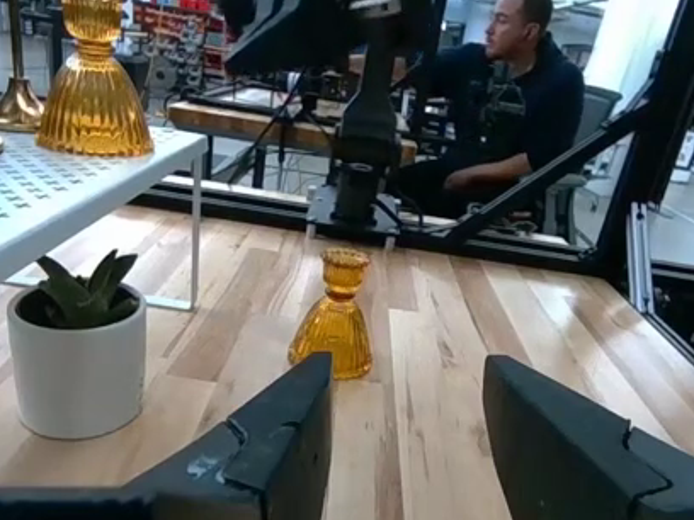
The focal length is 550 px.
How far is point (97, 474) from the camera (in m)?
0.306
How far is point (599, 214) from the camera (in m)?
0.859
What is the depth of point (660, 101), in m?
0.727
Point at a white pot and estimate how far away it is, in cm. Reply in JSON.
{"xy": [79, 366], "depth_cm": 31.6}
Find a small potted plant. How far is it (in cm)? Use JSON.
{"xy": [75, 315], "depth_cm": 32.3}
